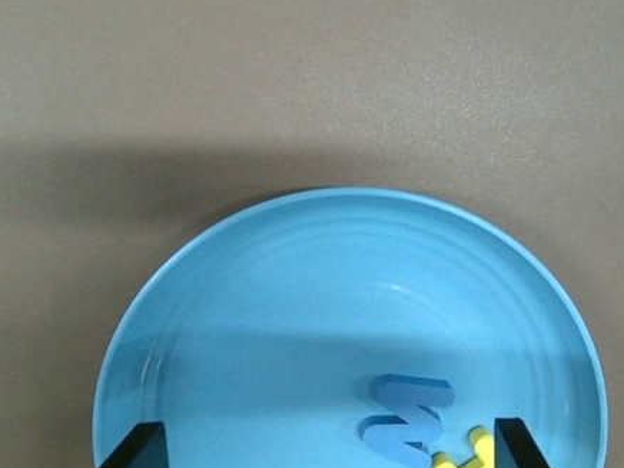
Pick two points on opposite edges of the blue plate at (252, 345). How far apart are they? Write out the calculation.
Real size: about 18.8 cm
Opposite edges: (100, 377), (601, 377)
Size in the image = 601 - 100 = 501 px
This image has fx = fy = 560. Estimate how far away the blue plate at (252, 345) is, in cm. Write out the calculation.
Depth = focal length * real size / size in the image = 560 * 18.8 / 501 = 21.0 cm
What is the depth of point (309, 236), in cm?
21.2
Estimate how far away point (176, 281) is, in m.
0.20
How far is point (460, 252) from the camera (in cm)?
21.5
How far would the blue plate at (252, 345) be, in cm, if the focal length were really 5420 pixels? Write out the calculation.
Depth = focal length * real size / size in the image = 5420 * 18.8 / 501 = 203.4 cm
